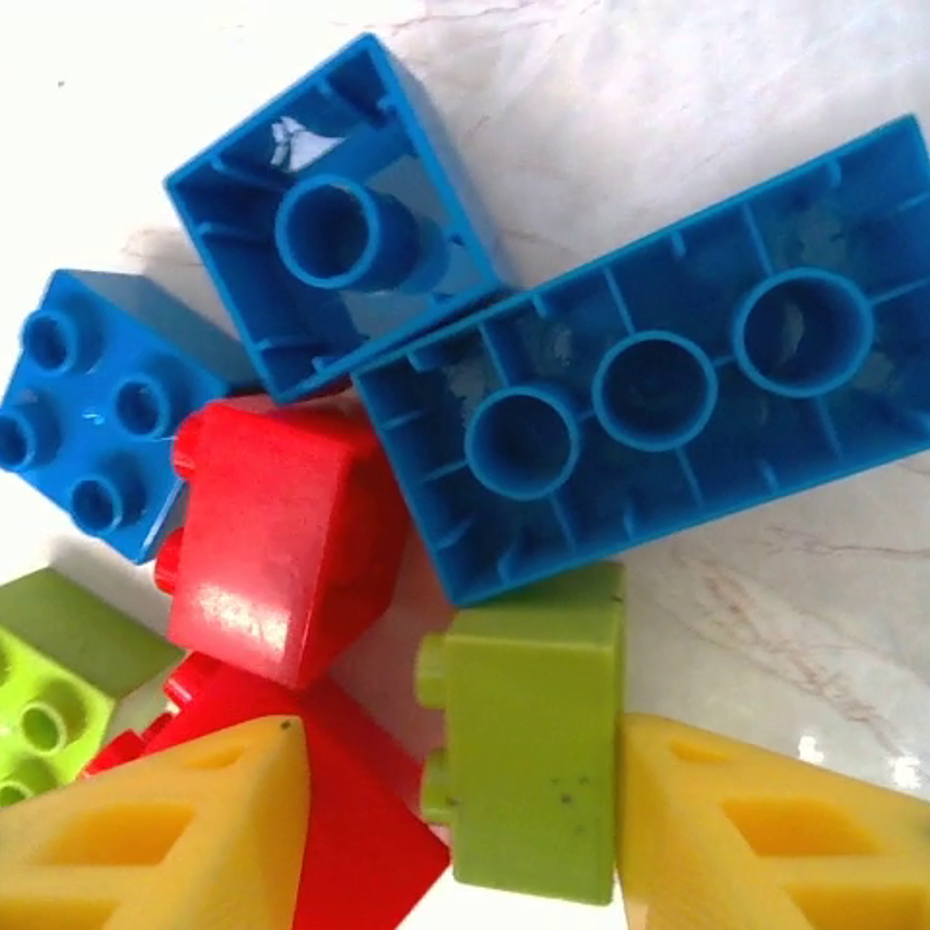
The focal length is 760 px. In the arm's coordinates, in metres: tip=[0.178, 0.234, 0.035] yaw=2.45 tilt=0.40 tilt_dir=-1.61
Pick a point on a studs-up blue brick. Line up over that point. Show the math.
Studs-up blue brick: at (95, 417)
Spot straight below the gripper: (456, 754)
Gap right in the image ≈ -0.055 m
Gap up in the image ≈ 0.040 m
Image right, in the arm's axes = (cos(yaw), sin(yaw)) = (cos(2.45), sin(2.45)) = (-0.770, 0.638)
Image up, in the arm's axes = (-sin(yaw), cos(yaw)) = (-0.638, -0.770)
Move = gap right × image right + gap up × image up = -0.055 × (-0.770, 0.638) + 0.040 × (-0.638, -0.770) = (0.017, -0.066) m
New position = tip + move = (0.178, 0.234) + (0.017, -0.066) = (0.195, 0.168) m
Distance to move = √(0.017² + (-0.066)²) = 0.068 m
Lined up before the move (within 0.02 m)? 0.068 ≥ 0.02, so no
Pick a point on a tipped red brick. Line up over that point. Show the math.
Tipped red brick: at (276, 543)
Spot straight below the gripper: (456, 754)
Gap right in the image ≈ -0.021 m
Gap up in the image ≈ 0.025 m
Image right, in the arm's axes = (cos(yaw), sin(yaw)) = (cos(2.45), sin(2.45)) = (-0.770, 0.638)
Image up, in the arm's axes = (-sin(yaw), cos(yaw)) = (-0.638, -0.770)
Move = gap right × image right + gap up × image up = -0.021 × (-0.770, 0.638) + 0.025 × (-0.638, -0.770) = (0.000, -0.033) m
New position = tip + move = (0.178, 0.234) + (0.000, -0.033) = (0.178, 0.201) m
Distance to move = √(0.000² + (-0.033)²) = 0.033 m
Lined up before the move (within 0.02 m)? 0.033 ≥ 0.02, so no
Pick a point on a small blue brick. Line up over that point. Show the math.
Small blue brick: at (338, 214)
Spot straight below the gripper: (456, 754)
Gap right in the image ≈ -0.018 m
Gap up in the image ≈ 0.067 m
Image right, in the arm's axes = (cos(yaw), sin(yaw)) = (cos(2.45), sin(2.45)) = (-0.770, 0.638)
Image up, in the arm's axes = (-sin(yaw), cos(yaw)) = (-0.638, -0.770)
Move = gap right × image right + gap up × image up = -0.018 × (-0.770, 0.638) + 0.067 × (-0.638, -0.770) = (-0.029, -0.063) m
New position = tip + move = (0.178, 0.234) + (-0.029, -0.063) = (0.149, 0.171) m
Distance to move = √((-0.029)² + (-0.063)²) = 0.069 m
Lined up before the move (within 0.02 m)? 0.069 ≥ 0.02, so no
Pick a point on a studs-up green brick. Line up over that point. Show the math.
Studs-up green brick: at (18, 688)
Spot straight below the gripper: (456, 754)
Gap right in the image ≈ -0.076 m
Gap up in the image ≈ -0.004 m
Image right, in the arm's axes = (cos(yaw), sin(yaw)) = (cos(2.45), sin(2.45)) = (-0.770, 0.638)
Image up, in the arm's axes = (-sin(yaw), cos(yaw)) = (-0.638, -0.770)
Move = gap right × image right + gap up × image up = -0.076 × (-0.770, 0.638) + (-0.004) × (-0.638, -0.770) = (0.061, -0.045) m
New position = tip + move = (0.178, 0.234) + (0.061, -0.045) = (0.239, 0.189) m
Distance to move = √(0.061² + (-0.045)²) = 0.076 m
Lined up before the move (within 0.02 m)? 0.076 ≥ 0.02, so no
